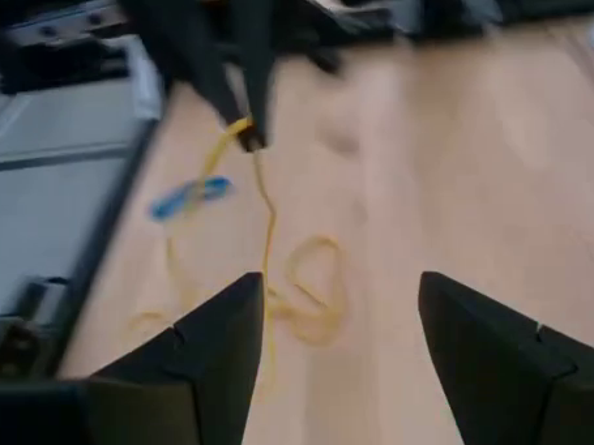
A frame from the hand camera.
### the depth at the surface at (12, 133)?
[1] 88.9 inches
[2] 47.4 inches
[1]

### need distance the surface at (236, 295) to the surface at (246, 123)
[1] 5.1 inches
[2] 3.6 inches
[2]

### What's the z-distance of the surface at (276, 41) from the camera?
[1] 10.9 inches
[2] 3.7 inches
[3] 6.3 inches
[3]

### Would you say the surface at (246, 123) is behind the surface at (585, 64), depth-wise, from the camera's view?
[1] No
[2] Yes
[1]

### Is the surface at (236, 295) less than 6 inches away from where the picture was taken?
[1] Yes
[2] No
[1]

